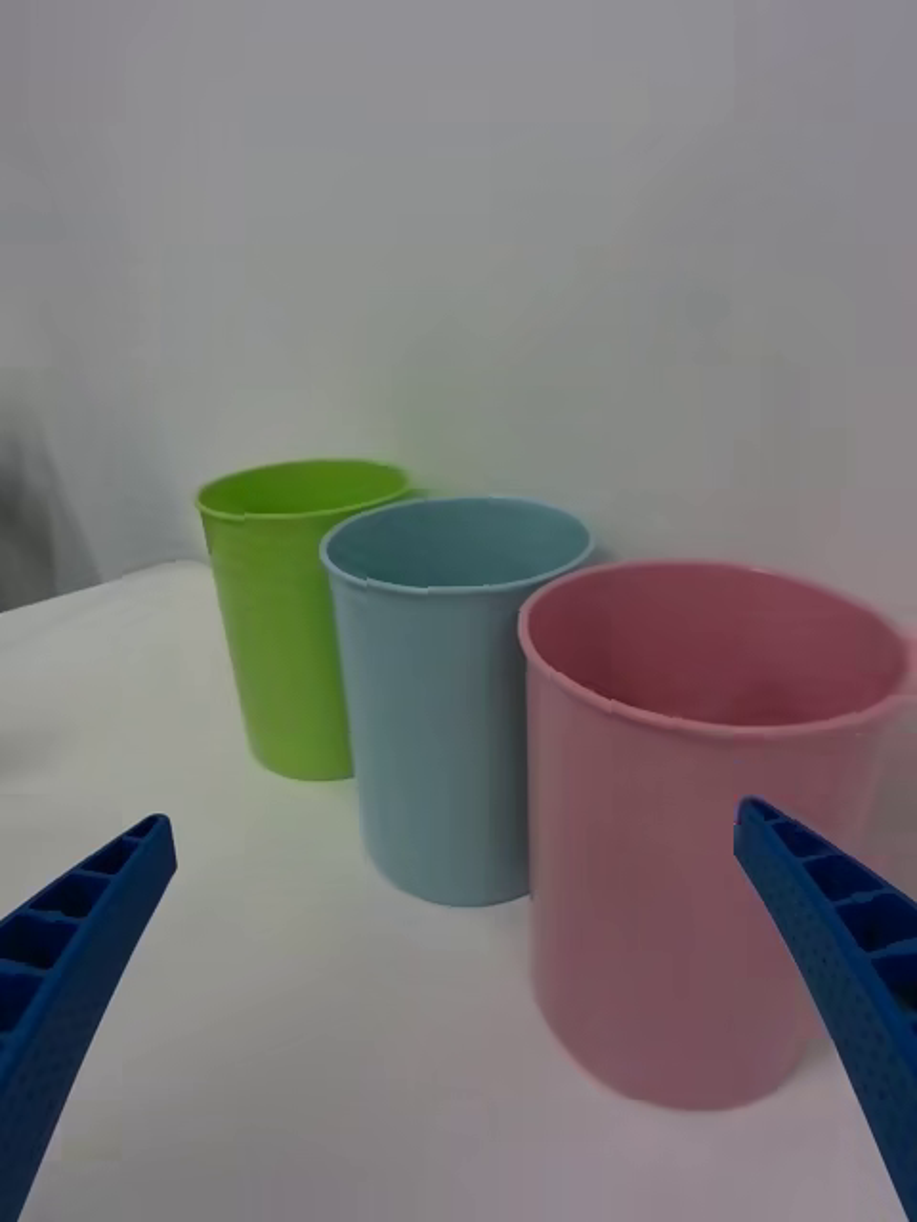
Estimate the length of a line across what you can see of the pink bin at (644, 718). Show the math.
Real span ≈ 26.3 cm
Edge pixels: (600, 1078), (735, 568)
Span in pixels = √((735 - 600)² + (1078 - 568)²) = 528 px
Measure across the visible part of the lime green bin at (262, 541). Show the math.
Real span ≈ 24.7 cm
Edge pixels: (250, 746), (311, 461)
Span in pixels = √((311 - 250)² + (746 - 461)²) = 291 px
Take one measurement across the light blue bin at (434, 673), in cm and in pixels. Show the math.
Real span ≈ 26.0 cm
Edge pixels: (393, 880), (465, 499)
Span in pixels = √((465 - 393)² + (880 - 499)²) = 388 px
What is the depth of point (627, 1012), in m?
0.34
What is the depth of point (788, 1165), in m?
0.33
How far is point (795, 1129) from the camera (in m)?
0.34
